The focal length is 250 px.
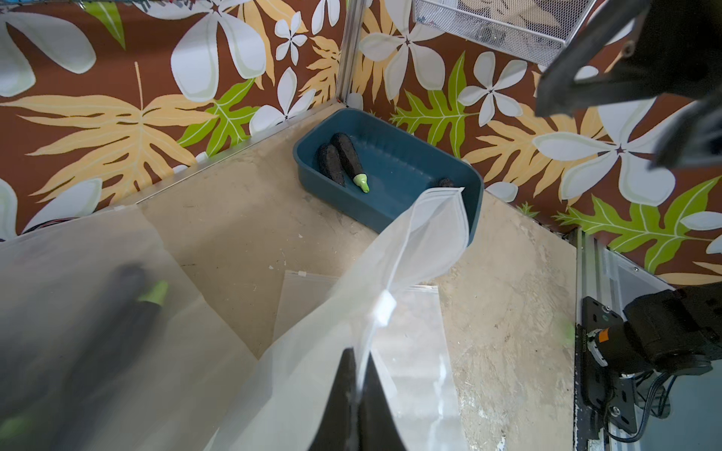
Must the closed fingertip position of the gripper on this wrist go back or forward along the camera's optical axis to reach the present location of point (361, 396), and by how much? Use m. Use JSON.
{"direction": "back", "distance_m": 0.025}

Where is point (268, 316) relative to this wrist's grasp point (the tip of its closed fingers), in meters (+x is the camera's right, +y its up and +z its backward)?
(-0.123, -0.071, -0.249)

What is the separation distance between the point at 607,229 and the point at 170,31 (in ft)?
3.040

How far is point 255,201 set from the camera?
1.497ft

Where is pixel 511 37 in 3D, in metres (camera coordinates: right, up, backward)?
(0.267, 0.300, -0.439)

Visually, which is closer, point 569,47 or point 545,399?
point 569,47

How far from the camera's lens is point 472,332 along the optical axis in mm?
401

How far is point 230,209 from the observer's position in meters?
0.434

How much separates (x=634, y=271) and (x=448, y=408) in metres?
0.586

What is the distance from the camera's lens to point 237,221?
422mm

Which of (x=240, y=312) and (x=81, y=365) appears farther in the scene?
(x=240, y=312)

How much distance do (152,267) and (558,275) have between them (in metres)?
0.705

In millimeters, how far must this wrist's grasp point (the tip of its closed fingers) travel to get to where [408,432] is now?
286

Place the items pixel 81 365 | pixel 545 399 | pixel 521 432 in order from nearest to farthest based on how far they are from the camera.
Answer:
pixel 81 365, pixel 521 432, pixel 545 399

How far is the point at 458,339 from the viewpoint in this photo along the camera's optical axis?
389mm

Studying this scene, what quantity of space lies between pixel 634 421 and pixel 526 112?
0.536m

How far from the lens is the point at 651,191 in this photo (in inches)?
20.15

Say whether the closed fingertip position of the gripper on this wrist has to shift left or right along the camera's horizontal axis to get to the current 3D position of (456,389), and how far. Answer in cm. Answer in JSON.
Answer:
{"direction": "right", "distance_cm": 13.3}

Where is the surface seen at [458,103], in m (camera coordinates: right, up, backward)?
(0.251, 0.277, -0.633)

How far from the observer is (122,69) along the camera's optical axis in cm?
34.0

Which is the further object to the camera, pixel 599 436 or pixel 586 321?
pixel 586 321

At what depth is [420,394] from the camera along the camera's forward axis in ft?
1.088

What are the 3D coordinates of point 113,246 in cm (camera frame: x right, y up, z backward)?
(-31.7, -3.0, -32.6)

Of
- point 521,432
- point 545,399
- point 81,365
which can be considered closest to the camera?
point 81,365

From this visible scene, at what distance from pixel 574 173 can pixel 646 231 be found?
18.7 cm

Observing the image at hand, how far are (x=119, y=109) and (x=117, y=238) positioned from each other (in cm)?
17.3

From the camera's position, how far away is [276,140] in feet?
1.878
